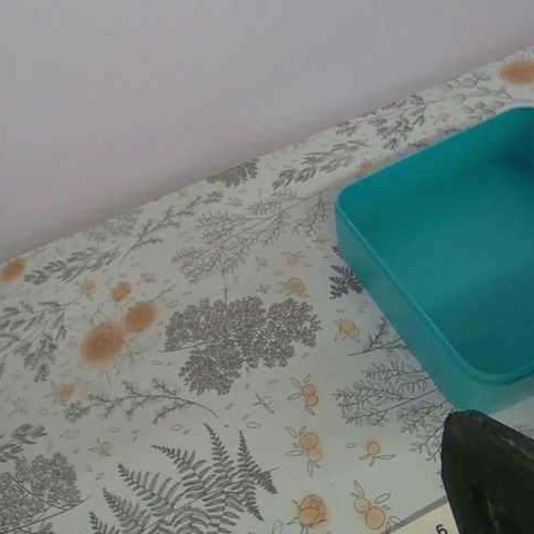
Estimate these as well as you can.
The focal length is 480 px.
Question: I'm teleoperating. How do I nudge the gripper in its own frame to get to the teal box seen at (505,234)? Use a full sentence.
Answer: Move the gripper 0.235 metres right, 0.067 metres down and 0.288 metres forward.

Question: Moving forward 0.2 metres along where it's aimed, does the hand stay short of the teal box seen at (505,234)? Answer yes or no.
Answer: Yes.

